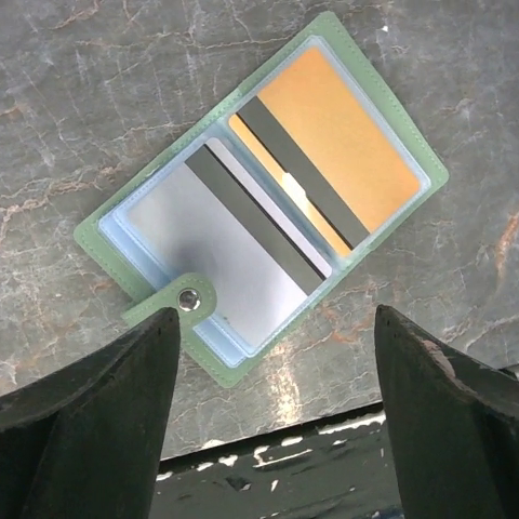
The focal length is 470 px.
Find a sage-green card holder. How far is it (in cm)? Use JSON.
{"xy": [255, 211], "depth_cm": 21.6}
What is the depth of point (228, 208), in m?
0.213
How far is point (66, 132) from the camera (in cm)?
20.4
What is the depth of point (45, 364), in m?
0.212
